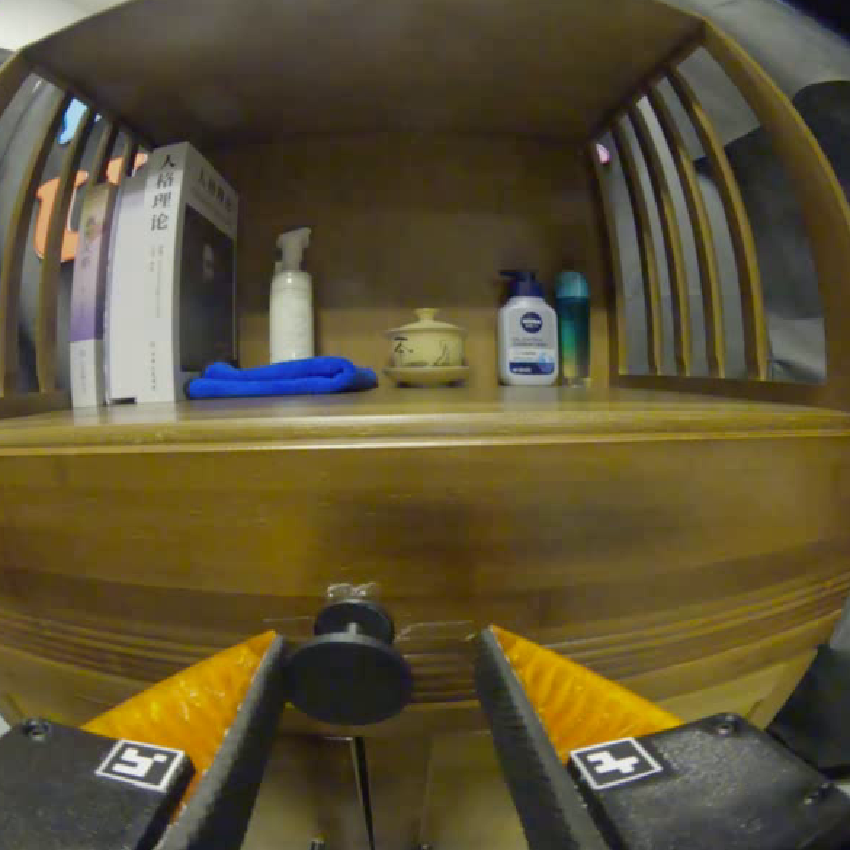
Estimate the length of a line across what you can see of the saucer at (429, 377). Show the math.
Actual size ≈ 6.9 cm
Edges: (388, 375), (467, 375)
Size in pixels = 467 - 388 = 79 px
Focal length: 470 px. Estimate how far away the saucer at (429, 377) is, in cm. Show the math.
Distance from the camera = focal length · actual size / size in pixels = 470 · 6.9 / 79 = 41.1 cm
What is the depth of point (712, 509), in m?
0.132
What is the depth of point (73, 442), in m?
0.137
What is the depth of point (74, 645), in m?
0.150
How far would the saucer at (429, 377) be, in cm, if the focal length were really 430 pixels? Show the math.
Distance from the camera = focal length · actual size / size in pixels = 430 · 6.9 / 79 = 37.6 cm
